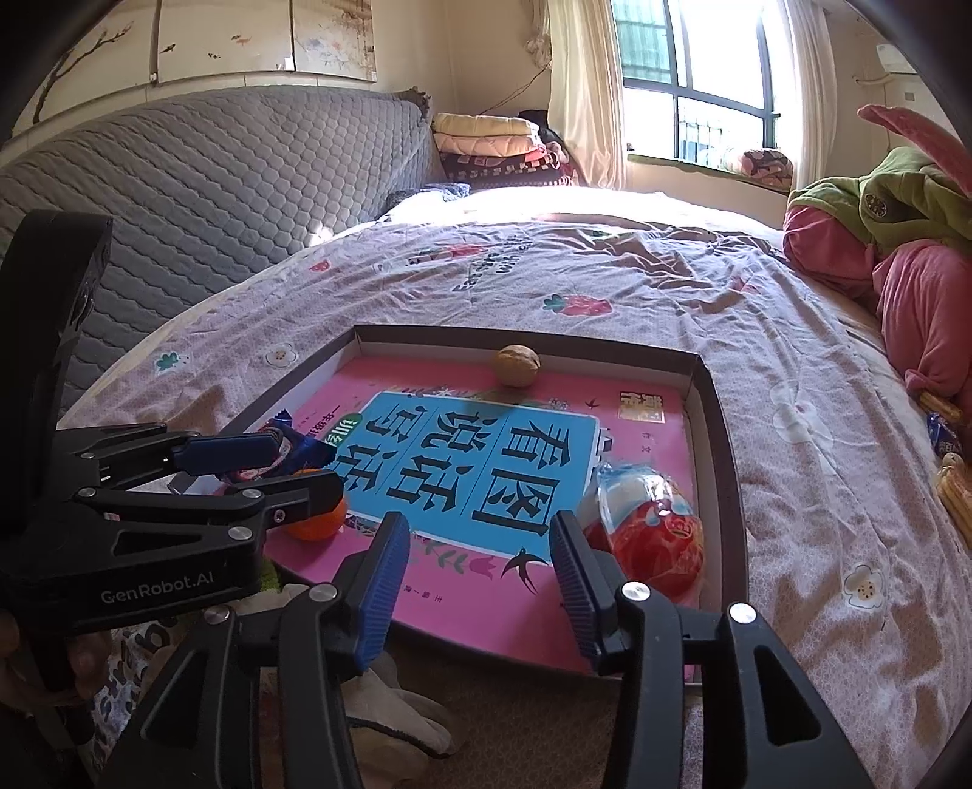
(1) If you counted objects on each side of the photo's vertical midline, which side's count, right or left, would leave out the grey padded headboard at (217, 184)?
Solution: right
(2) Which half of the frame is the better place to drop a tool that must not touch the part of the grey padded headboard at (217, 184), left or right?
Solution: right
